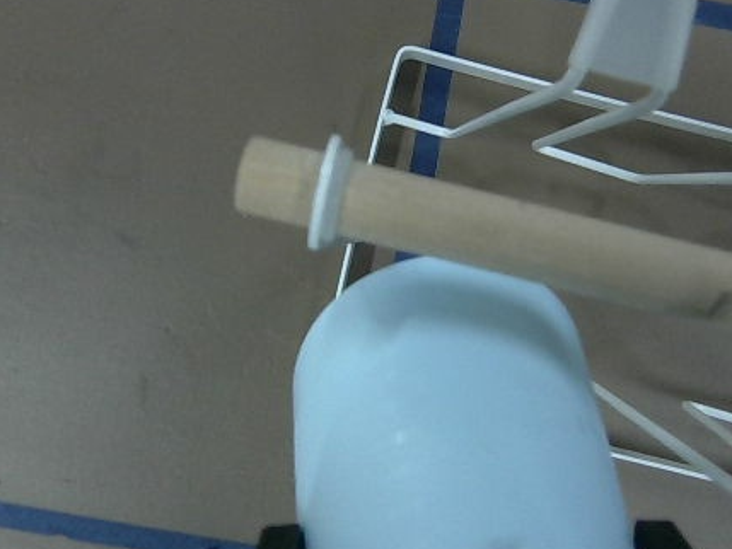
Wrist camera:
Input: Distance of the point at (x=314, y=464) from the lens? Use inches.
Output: 6.3 inches.
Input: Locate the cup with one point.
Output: (x=456, y=479)
